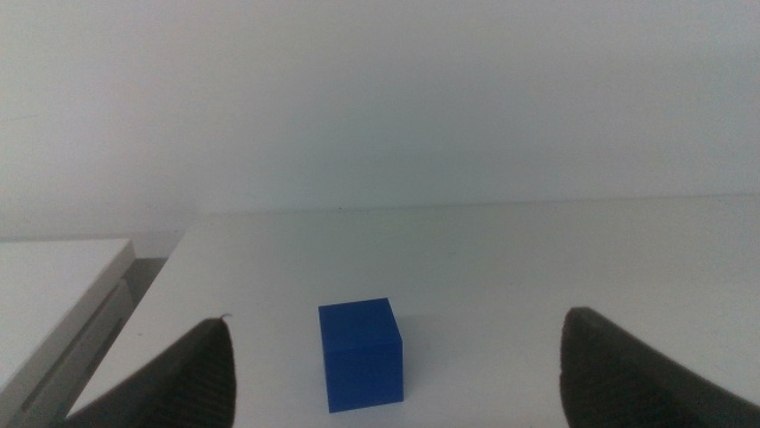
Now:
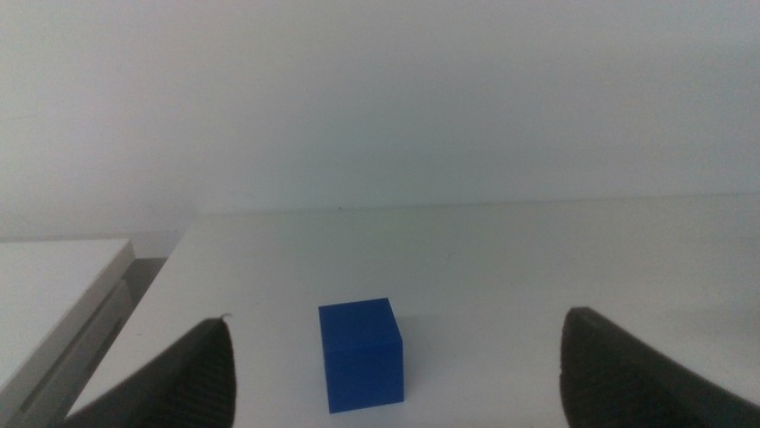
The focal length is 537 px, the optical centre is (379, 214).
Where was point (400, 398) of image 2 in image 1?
[400, 398]
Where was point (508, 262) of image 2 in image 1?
[509, 261]
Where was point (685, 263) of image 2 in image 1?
[686, 262]
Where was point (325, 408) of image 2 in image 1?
[325, 408]
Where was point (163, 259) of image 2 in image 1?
[163, 259]
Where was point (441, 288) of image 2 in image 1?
[441, 288]
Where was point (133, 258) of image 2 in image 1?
[134, 258]
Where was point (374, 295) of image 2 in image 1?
[374, 295]
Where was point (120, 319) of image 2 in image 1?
[121, 319]
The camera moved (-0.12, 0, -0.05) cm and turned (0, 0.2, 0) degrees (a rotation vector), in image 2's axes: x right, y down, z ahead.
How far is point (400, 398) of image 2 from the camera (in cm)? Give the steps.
Same point in image 1: (400, 398)
Lens distortion: small
Without the rotation = (400, 398) rotated by (0, -0.2, 0) degrees = (398, 398)
Parallax in x = 398 - 400 = -2 px, too small to triangulate
Depth ≈ 35.5 cm
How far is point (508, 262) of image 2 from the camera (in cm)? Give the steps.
Same point in image 1: (509, 261)
Lens distortion: small
Without the rotation = (509, 261) rotated by (0, -0.2, 0) degrees = (507, 261)
Parallax in x = 507 - 508 = -1 px, too small to triangulate
Depth ≈ 51.9 cm
